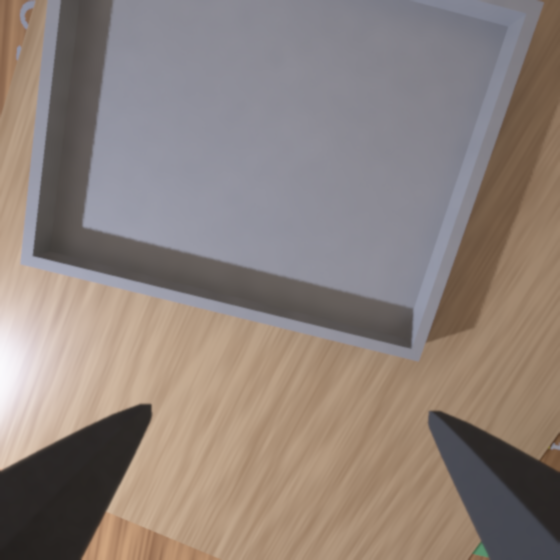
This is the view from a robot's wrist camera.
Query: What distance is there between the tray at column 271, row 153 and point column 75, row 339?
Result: 17.0 cm.
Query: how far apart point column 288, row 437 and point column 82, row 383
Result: 14.1 cm.
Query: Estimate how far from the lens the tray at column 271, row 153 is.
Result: 23.5 cm.
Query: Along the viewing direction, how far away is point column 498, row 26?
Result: 21.8 cm.
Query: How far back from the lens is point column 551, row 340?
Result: 25.8 cm.
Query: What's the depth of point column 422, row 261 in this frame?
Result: 24.7 cm.
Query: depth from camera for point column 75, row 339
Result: 26.8 cm.
